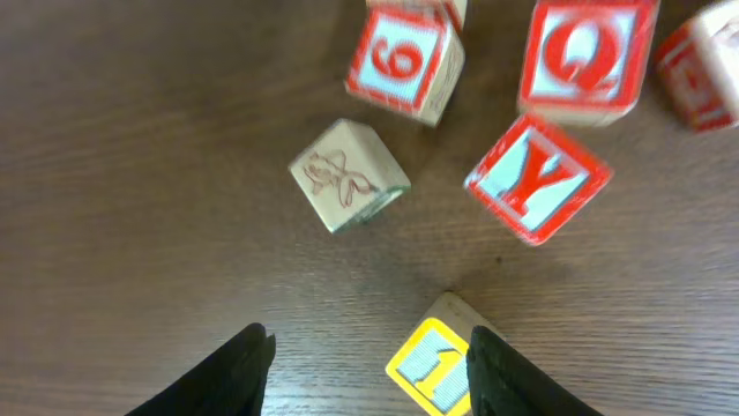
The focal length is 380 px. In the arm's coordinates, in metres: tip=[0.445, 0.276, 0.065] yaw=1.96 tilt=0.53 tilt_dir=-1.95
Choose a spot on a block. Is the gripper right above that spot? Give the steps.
Block: pixel (348, 172)
Going straight down, the gripper lands at: (434, 274)
Offset right in the image ≈ -0.027 m
Offset up in the image ≈ 0.044 m
Image right, in the arm's axes = (cos(yaw), sin(yaw)) = (cos(1.96), sin(1.96)) = (-0.379, 0.925)
Image up, in the arm's axes = (-sin(yaw), cos(yaw)) = (-0.925, -0.379)
Move = offset right × image right + offset up × image up = -0.027 × (-0.379, 0.925) + 0.044 × (-0.925, -0.379) = (-0.030, -0.042) m
Target = tip + move = (0.445, 0.276) + (-0.030, -0.042) = (0.415, 0.234) m
Length of the move = √((-0.030)² + (-0.042)²) = 0.052 m
Lined up (within 0.02 m)? 0.052 ≥ 0.02, so no
